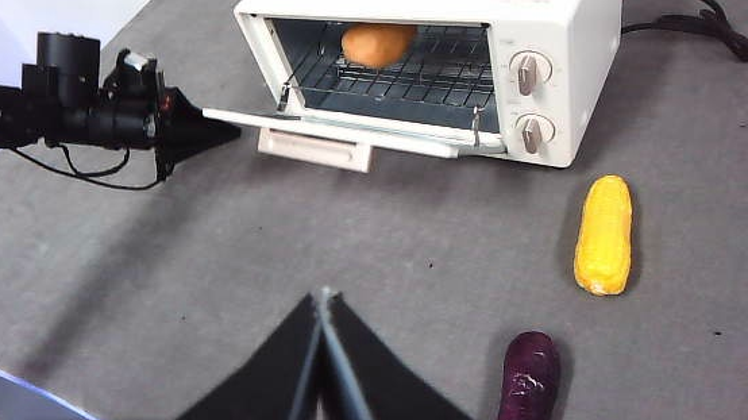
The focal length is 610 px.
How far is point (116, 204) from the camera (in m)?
0.834
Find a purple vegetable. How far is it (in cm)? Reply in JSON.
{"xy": [529, 374], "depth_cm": 47.7}
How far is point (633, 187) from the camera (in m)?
0.613
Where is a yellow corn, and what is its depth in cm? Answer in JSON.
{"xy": [602, 257], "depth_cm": 52.9}
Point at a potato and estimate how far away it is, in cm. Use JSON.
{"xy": [374, 45], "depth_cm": 62.1}
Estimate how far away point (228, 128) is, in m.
0.751
